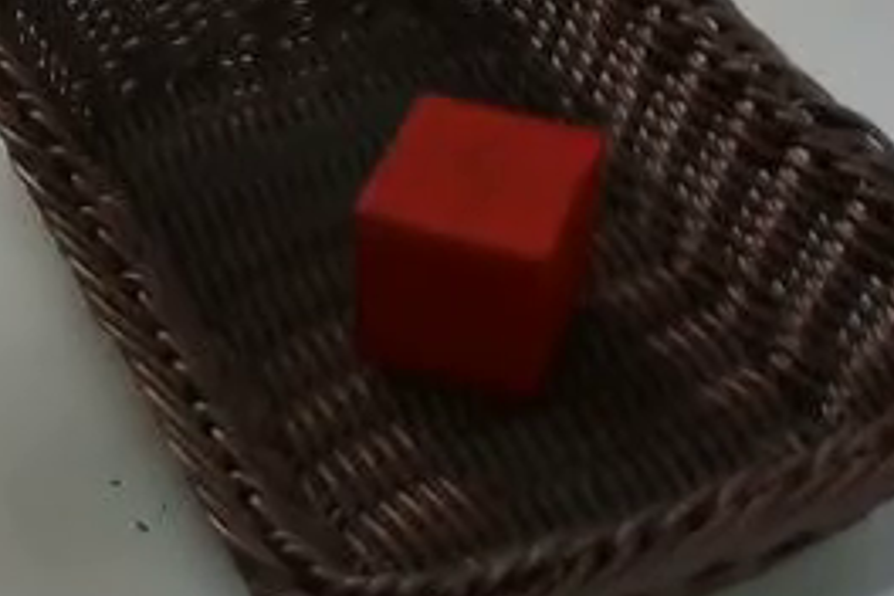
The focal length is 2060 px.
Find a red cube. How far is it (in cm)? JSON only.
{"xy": [475, 204], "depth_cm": 50.0}
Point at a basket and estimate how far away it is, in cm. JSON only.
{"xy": [198, 38], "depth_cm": 62.1}
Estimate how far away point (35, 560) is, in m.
0.513
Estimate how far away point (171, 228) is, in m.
0.579
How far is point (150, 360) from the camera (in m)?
0.477
